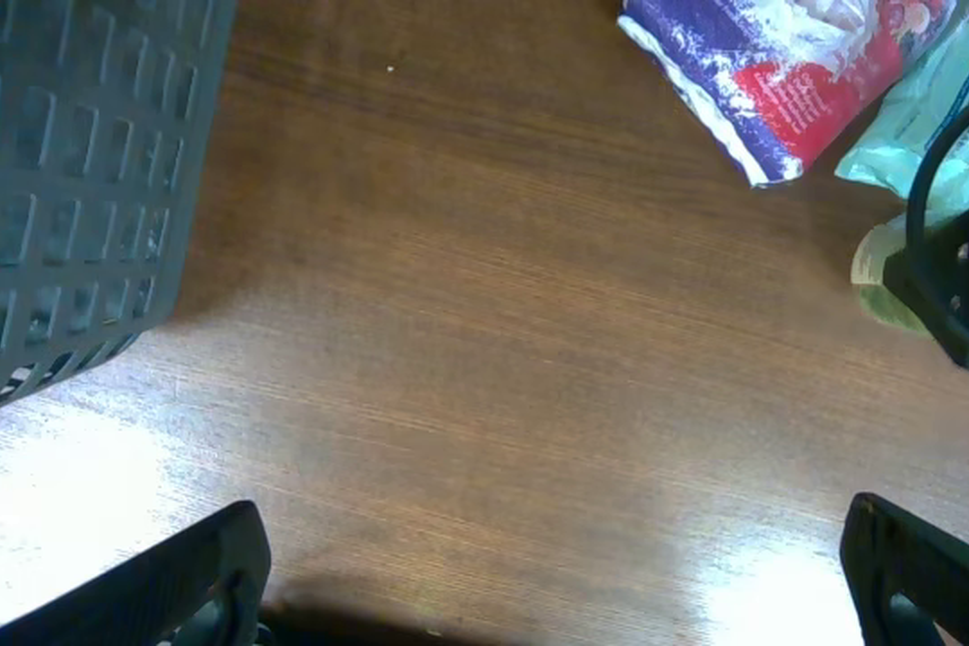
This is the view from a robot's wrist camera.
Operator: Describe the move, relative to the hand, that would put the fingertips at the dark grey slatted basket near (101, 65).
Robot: 0.182 meters to the left, 0.064 meters up and 0.180 meters forward
